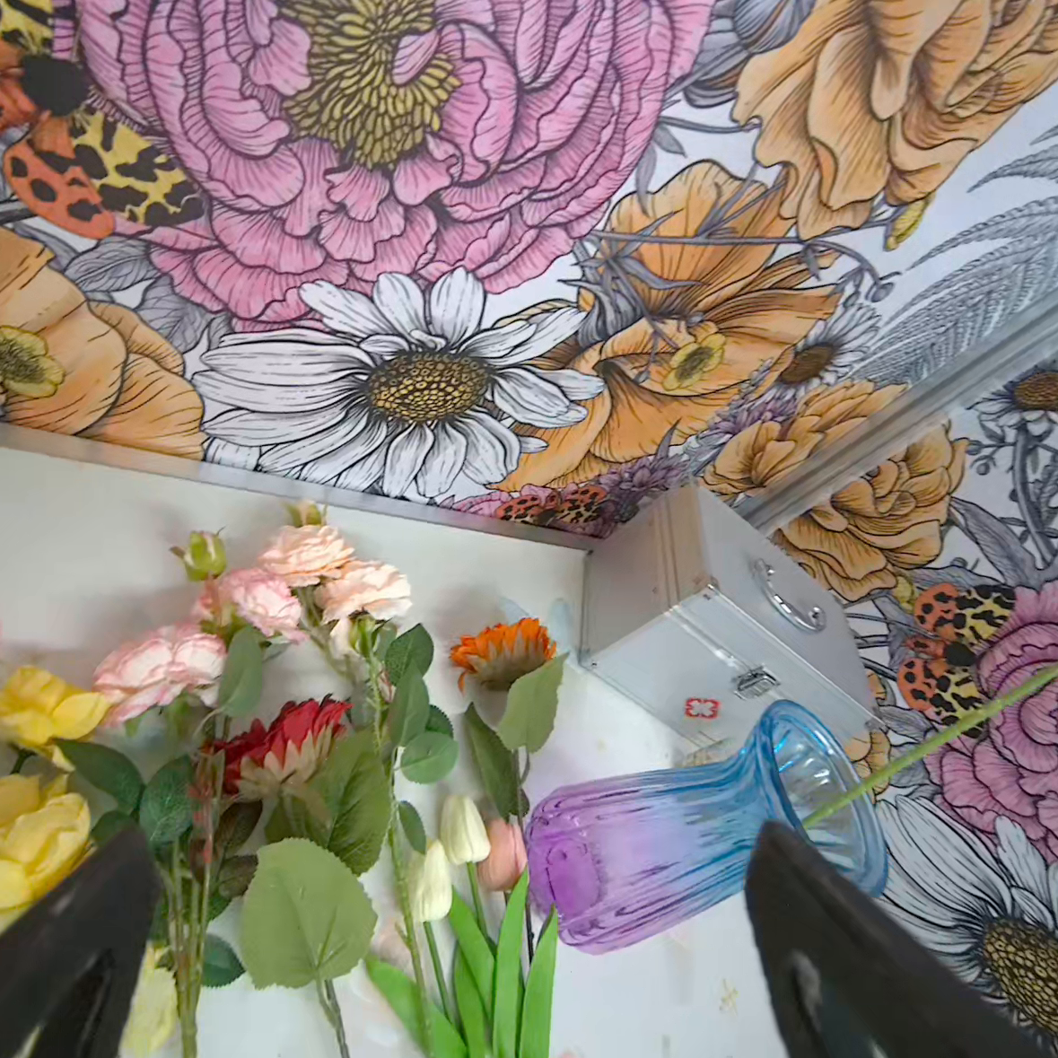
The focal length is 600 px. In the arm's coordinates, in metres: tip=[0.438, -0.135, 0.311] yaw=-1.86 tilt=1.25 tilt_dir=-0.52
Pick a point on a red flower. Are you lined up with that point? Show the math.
Red flower: at (276, 753)
Going straight down, the gripper lands at: (92, 1007)
Offset right in the image ≈ 0.046 m
Offset up in the image ≈ 0.104 m
Image right, in the arm's axes = (cos(yaw), sin(yaw)) = (cos(-1.86), sin(-1.86)) = (-0.285, -0.958)
Image up, in the arm's axes = (-sin(yaw), cos(yaw)) = (0.958, -0.285)
Move = offset right × image right + offset up × image up = 0.046 × (-0.285, -0.958) + 0.104 × (0.958, -0.285) = (0.087, -0.074) m
New position = tip + move = (0.438, -0.135) + (0.087, -0.074) = (0.525, -0.209) m
Length of the move = √(0.087² + (-0.074)²) = 0.114 m
Lined up (within 0.02 m)? 0.114 ≥ 0.02, so no
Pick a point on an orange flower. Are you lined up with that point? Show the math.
Orange flower: at (504, 652)
Going straight down, the gripper lands at: (92, 1007)
Offset right in the image ≈ 0.218 m
Offset up in the image ≈ 0.221 m
Image right, in the arm's axes = (cos(yaw), sin(yaw)) = (cos(-1.86), sin(-1.86)) = (-0.285, -0.958)
Image up, in the arm's axes = (-sin(yaw), cos(yaw)) = (0.958, -0.285)
Move = offset right × image right + offset up × image up = 0.218 × (-0.285, -0.958) + 0.221 × (0.958, -0.285) = (0.150, -0.272) m
New position = tip + move = (0.438, -0.135) + (0.150, -0.272) = (0.588, -0.407) m
Length of the move = √(0.150² + (-0.272)²) = 0.311 m
Lined up (within 0.02 m)? 0.311 ≥ 0.02, so no
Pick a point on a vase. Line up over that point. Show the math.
Vase: at (635, 843)
Going straight down, the gripper lands at: (92, 1007)
Offset right in the image ≈ 0.284 m
Offset up in the image ≈ 0.088 m
Image right, in the arm's axes = (cos(yaw), sin(yaw)) = (cos(-1.86), sin(-1.86)) = (-0.285, -0.958)
Image up, in the arm's axes = (-sin(yaw), cos(yaw)) = (0.958, -0.285)
Move = offset right × image right + offset up × image up = 0.284 × (-0.285, -0.958) + 0.088 × (0.958, -0.285) = (0.003, -0.297) m
New position = tip + move = (0.438, -0.135) + (0.003, -0.297) = (0.441, -0.432) m
Length of the move = √(0.003² + (-0.297)²) = 0.297 m
Lined up before moving (within 0.02 m)? 0.297 ≥ 0.02, so no
